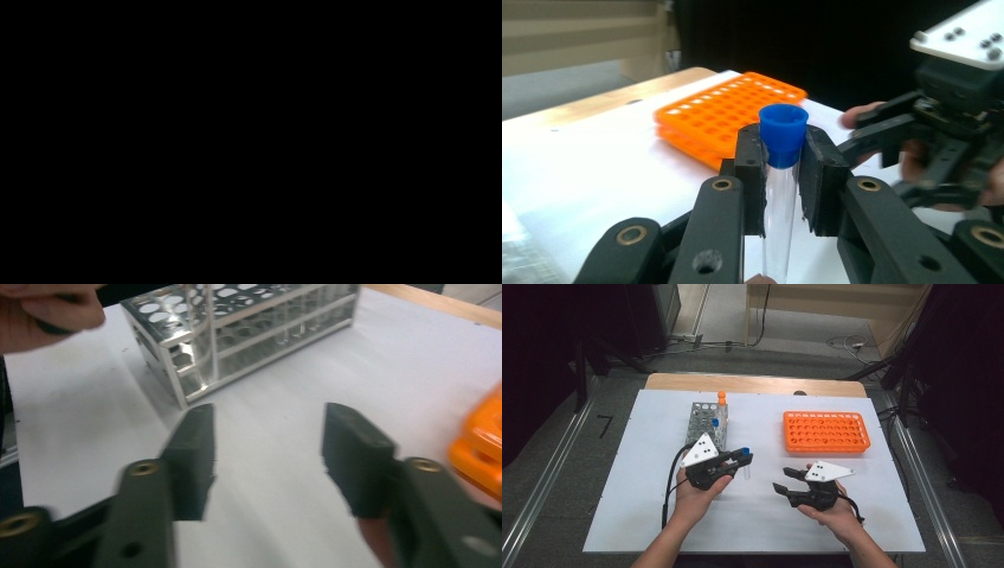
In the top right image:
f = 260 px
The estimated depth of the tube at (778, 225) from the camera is 109 mm.
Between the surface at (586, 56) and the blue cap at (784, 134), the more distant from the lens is the surface at (586, 56).
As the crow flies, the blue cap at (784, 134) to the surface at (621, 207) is 230 mm.
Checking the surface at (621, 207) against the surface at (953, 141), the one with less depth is the surface at (953, 141).
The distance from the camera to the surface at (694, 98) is 376 mm.
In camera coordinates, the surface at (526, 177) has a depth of 271 mm.
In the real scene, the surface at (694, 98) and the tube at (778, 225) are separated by 300 mm, point to point.
